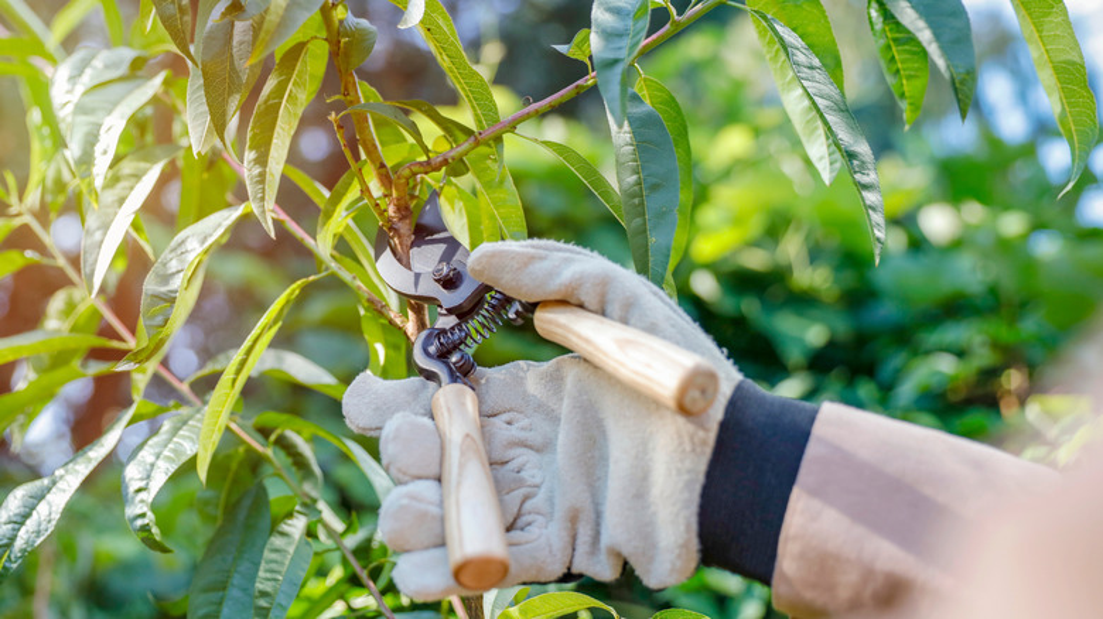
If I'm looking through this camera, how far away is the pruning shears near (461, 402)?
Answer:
50 cm
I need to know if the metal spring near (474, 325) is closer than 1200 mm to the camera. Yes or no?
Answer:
Yes
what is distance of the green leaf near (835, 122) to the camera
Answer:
51 cm
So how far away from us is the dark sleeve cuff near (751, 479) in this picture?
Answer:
47 cm
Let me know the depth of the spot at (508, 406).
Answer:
55 cm
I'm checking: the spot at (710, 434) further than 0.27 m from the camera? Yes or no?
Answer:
Yes
